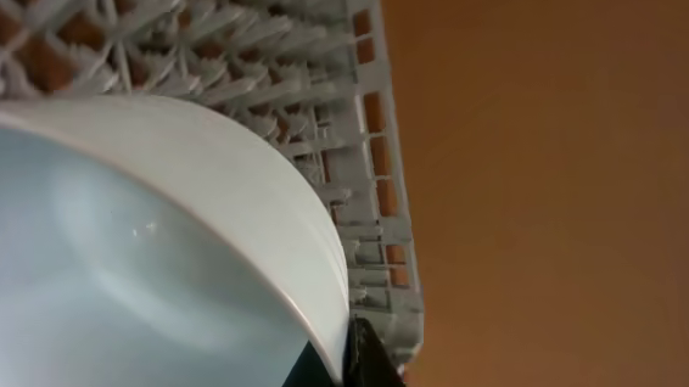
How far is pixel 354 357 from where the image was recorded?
0.234ft

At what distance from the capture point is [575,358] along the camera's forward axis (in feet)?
1.79

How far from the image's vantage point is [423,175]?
549mm

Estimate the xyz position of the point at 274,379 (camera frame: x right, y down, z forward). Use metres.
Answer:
(-0.022, 0.059, 0.125)

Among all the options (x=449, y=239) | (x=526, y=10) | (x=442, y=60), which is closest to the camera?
(x=526, y=10)

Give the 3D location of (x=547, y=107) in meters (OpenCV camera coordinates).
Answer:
(0.241, -0.102, 0.468)

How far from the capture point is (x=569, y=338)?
0.54 metres

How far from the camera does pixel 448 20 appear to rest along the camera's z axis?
1.574 ft

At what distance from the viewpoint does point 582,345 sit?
53.7 centimetres

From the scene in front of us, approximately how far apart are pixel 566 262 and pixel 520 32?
29.8 centimetres

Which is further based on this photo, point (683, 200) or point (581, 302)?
point (581, 302)

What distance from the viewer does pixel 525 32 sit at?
45.3 cm

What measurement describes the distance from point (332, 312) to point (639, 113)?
0.50 meters

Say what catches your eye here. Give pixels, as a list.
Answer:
- grey dishwasher rack [321, 107]
- light blue bowl [115, 253]

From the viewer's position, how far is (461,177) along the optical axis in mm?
531

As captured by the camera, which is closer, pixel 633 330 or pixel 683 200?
pixel 683 200

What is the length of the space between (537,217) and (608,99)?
0.16 metres

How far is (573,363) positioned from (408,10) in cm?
52.7
